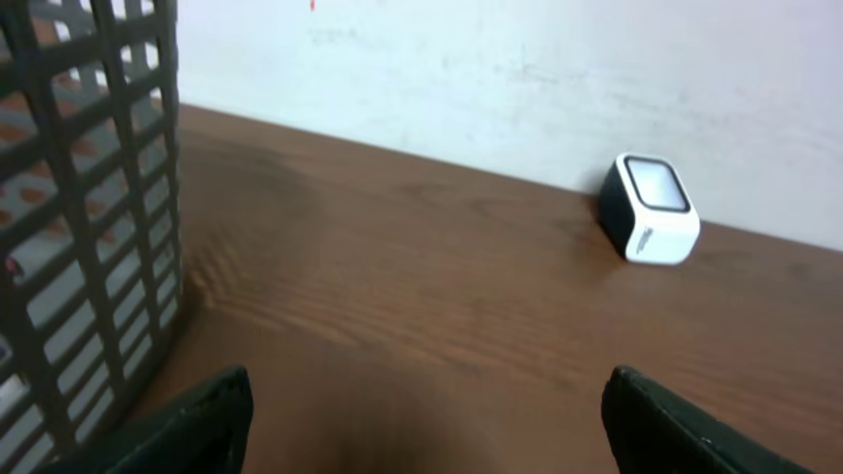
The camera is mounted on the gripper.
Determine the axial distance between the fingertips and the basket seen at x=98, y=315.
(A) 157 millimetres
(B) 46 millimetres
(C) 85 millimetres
(C)
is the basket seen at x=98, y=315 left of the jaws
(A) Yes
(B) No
(A)
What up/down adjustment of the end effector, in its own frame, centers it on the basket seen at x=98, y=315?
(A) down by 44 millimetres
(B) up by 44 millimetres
(A)
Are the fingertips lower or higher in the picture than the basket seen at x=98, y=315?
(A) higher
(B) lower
(B)
